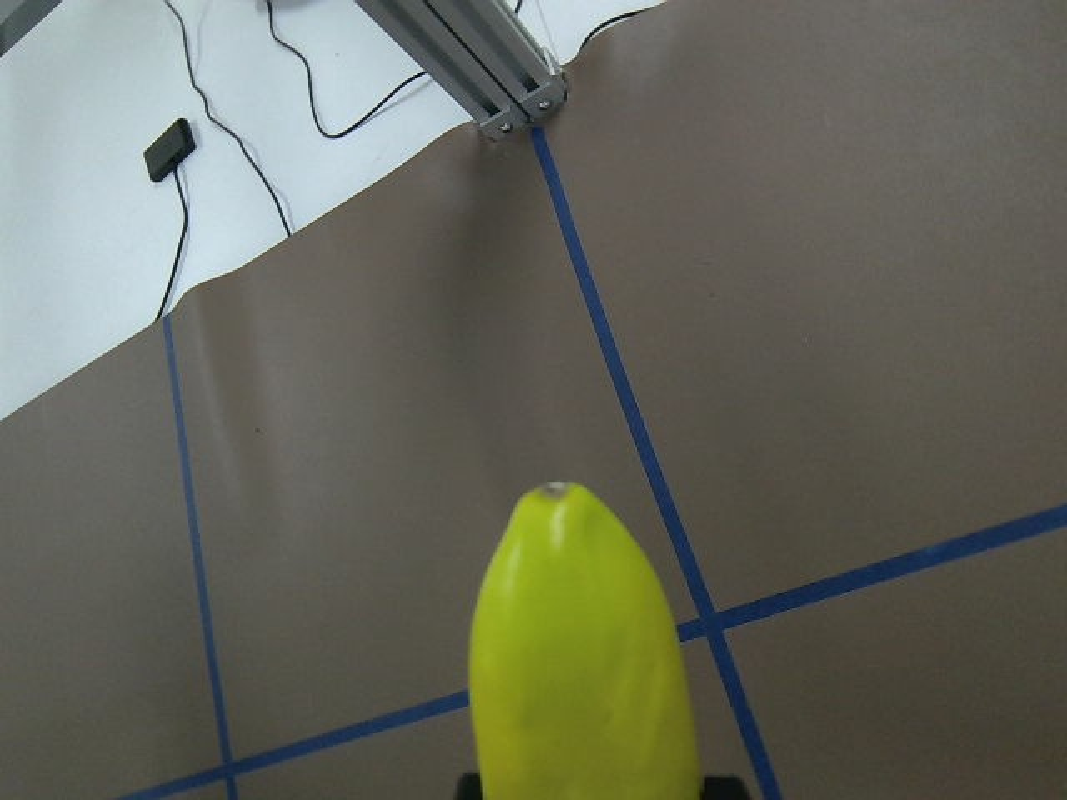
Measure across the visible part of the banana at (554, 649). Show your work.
Physical size ≈ 3.6 cm
Endpoints: (470, 661), (676, 634)
Size in pixels = √((676 − 470)² + (661 − 634)²) = 208 px
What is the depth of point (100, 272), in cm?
96.9
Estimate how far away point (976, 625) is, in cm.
38.5
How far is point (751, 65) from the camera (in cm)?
49.9
